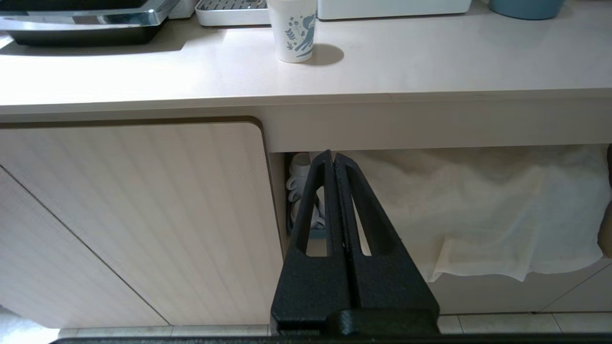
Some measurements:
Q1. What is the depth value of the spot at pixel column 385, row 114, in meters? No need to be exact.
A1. Around 0.43 m.

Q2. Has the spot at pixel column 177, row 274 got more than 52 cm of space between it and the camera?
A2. Yes.

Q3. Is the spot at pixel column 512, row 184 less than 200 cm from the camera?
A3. Yes.

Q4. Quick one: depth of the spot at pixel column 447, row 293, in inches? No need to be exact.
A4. Around 35 in.

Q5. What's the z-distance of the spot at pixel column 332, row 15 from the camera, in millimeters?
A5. Around 554 mm.

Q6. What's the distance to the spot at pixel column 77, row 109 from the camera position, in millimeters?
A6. Around 410 mm.

